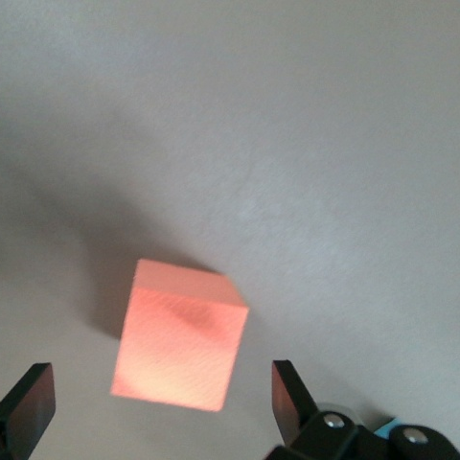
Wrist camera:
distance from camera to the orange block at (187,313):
0.186m.
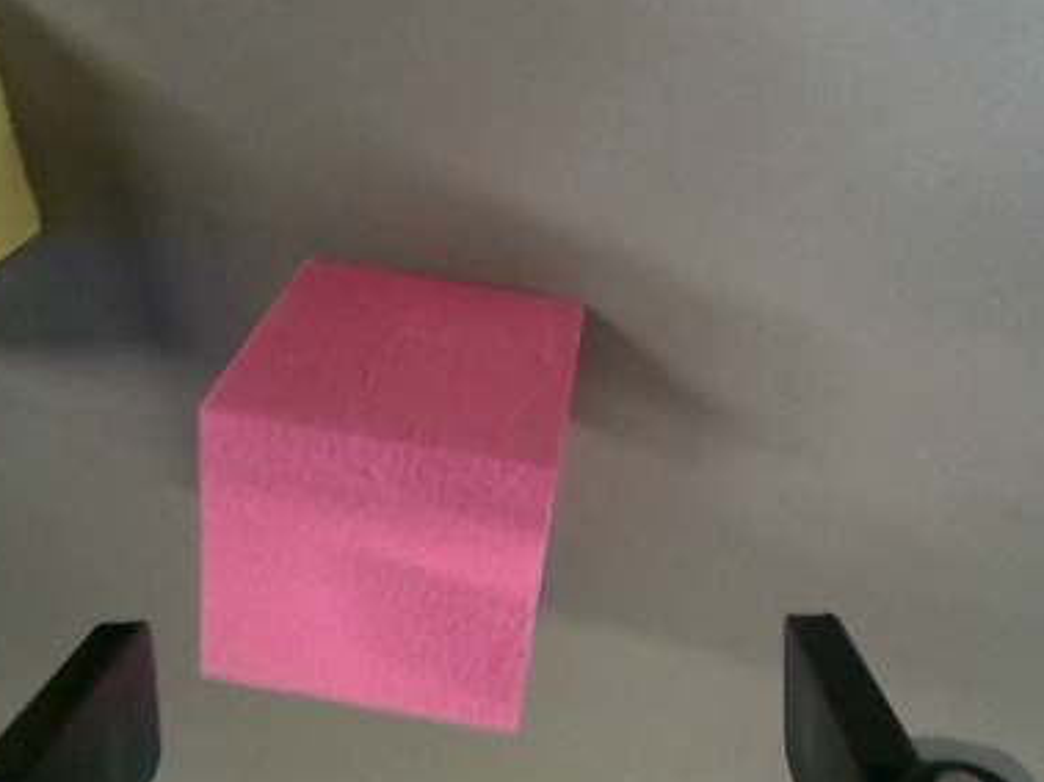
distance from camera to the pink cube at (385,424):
0.178m.
